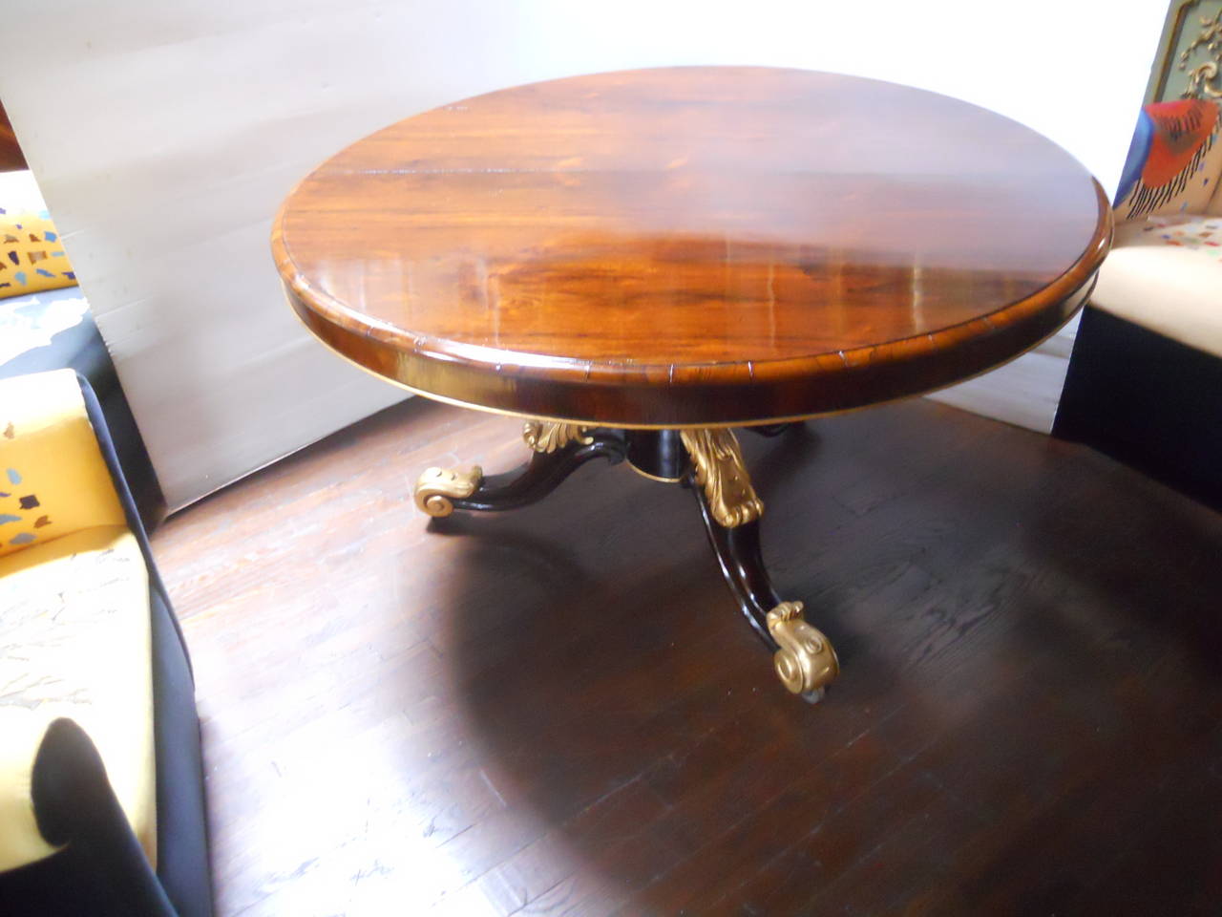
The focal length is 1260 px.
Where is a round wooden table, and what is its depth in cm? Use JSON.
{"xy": [688, 275], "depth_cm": 163.8}
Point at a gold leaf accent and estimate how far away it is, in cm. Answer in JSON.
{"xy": [723, 476], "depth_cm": 207.4}
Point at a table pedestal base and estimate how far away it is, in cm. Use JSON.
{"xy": [668, 465], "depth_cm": 217.5}
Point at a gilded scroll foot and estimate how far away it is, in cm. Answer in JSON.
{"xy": [801, 651], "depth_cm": 199.4}
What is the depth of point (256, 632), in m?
2.206
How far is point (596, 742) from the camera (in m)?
1.981
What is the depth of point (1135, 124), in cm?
227.2
